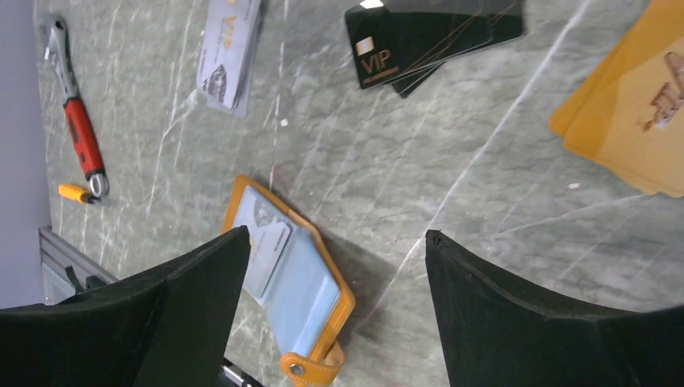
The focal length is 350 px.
Seen from the camera, which is farther off, the point at (227, 310) or the red-handled wrench @ (76, 121)?
Answer: The red-handled wrench @ (76, 121)
Depth of the point at (26, 301) from the viewer (mm)? Roughly is fine.
Answer: Around 629 mm
What's the depth of the point at (275, 106) in this frame (mm)? Roughly is fine.
Answer: Around 283 mm
Work out which of the point at (357, 166) and the point at (444, 151) is closer to the camera.
Answer: The point at (444, 151)
How much farther away does the point at (326, 129) sit than the point at (449, 171) (mm)? Roughly is fine.
Answer: Around 45 mm
